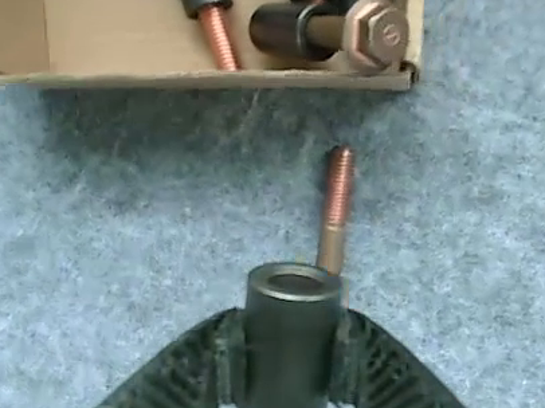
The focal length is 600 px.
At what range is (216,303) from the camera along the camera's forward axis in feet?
0.799

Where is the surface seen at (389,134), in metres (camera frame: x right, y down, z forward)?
(0.044, -0.026, 0.222)

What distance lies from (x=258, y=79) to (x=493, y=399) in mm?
145

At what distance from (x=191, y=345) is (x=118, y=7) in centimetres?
16.8

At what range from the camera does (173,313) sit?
0.814ft

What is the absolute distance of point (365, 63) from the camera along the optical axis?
0.166 m

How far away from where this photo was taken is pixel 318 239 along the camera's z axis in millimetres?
227

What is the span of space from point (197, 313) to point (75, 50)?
0.114 m

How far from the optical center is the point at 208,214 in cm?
24.1

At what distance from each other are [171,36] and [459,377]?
0.170 meters

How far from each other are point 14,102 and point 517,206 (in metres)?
0.202

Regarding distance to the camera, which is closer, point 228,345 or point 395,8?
point 228,345

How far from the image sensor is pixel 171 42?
237 mm

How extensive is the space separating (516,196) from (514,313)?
4.3 centimetres

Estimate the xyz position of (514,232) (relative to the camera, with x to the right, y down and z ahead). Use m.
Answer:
(0.088, 0.010, 0.214)

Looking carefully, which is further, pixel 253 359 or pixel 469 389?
pixel 469 389

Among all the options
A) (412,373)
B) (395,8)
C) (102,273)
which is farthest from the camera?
(102,273)

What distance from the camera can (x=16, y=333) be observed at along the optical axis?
26.6 cm

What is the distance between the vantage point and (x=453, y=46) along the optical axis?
21.4 centimetres

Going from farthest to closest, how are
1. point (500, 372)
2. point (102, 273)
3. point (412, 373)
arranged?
1. point (102, 273)
2. point (500, 372)
3. point (412, 373)

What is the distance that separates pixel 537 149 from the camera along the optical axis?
210mm

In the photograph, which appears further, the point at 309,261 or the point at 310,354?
the point at 309,261

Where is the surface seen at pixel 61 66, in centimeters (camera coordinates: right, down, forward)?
(-8.3, -5.4, 24.7)
